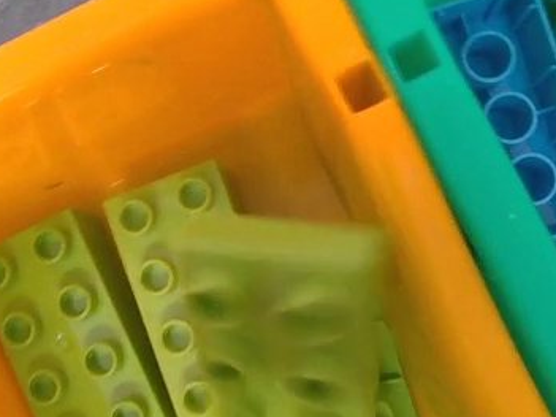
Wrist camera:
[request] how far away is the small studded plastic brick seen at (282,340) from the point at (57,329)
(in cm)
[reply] 6.9 cm
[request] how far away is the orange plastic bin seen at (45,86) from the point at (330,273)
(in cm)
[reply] 6.0 cm
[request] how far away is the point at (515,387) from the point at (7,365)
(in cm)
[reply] 12.5 cm
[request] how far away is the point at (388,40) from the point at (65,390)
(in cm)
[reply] 11.5 cm
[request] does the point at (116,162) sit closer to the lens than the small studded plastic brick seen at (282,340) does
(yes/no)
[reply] no
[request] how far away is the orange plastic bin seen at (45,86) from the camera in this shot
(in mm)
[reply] 110 mm
